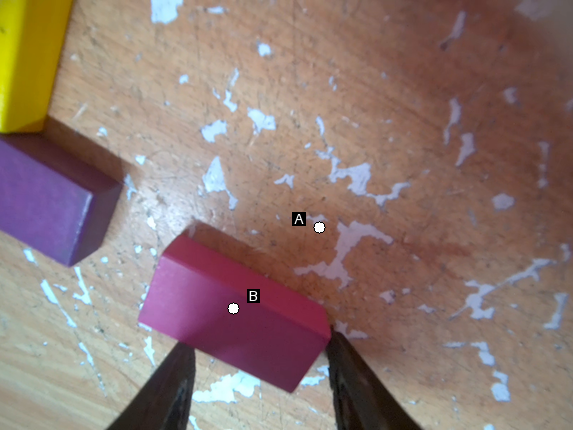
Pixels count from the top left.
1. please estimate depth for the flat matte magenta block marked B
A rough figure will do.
0.08 meters.
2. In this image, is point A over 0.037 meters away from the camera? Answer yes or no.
Yes.
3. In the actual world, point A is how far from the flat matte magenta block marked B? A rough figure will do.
0.04 meters.
